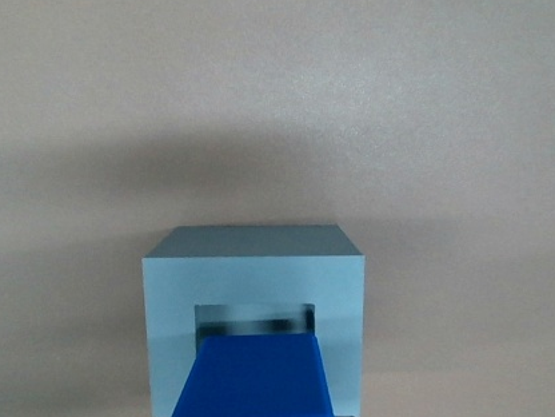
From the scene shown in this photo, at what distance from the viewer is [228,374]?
164mm

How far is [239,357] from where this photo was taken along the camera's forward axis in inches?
7.04

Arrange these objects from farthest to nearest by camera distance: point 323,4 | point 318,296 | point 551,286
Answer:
point 551,286
point 323,4
point 318,296

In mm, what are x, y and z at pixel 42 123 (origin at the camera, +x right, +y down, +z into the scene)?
(-124, -44, 278)

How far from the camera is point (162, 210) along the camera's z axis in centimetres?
28.5

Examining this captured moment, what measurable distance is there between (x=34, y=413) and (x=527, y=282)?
0.301m

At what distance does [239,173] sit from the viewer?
0.928 ft

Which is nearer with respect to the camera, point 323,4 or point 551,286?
point 323,4

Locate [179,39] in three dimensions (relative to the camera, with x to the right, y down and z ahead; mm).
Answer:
(-50, -87, 274)

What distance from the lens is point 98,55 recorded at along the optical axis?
0.275m

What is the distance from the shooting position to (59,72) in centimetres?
27.5

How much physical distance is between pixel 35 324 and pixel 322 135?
193mm

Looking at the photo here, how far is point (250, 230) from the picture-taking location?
0.271m

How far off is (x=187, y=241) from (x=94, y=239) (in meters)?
0.073

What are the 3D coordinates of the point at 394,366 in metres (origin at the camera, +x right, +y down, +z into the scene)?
(0.070, 0.094, 0.298)

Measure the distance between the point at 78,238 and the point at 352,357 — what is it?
0.166 m

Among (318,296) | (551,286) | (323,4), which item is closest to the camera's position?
(318,296)

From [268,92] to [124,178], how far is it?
0.090 metres

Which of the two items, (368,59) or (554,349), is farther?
(554,349)

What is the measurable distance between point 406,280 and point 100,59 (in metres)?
0.204

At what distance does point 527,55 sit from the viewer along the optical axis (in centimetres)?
27.9

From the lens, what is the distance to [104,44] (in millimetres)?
274
